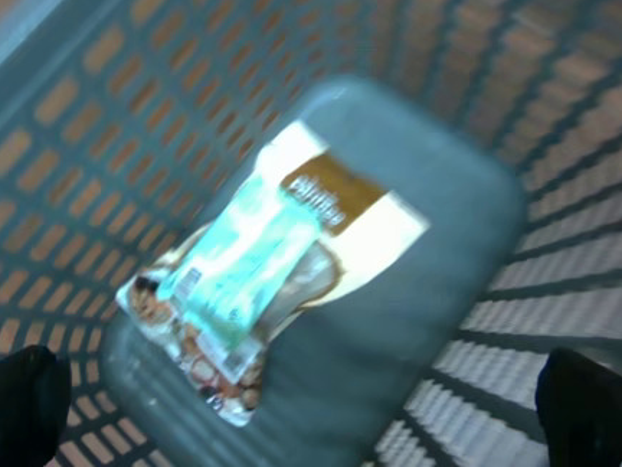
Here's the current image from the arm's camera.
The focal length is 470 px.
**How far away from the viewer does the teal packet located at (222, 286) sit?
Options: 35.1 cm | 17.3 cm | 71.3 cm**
35.1 cm

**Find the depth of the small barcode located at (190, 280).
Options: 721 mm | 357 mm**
357 mm

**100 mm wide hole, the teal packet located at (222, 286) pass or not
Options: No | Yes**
Yes

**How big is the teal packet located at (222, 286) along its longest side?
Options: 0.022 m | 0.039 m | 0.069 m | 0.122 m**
0.122 m

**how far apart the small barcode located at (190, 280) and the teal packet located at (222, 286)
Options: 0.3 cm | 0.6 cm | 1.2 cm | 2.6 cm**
2.6 cm

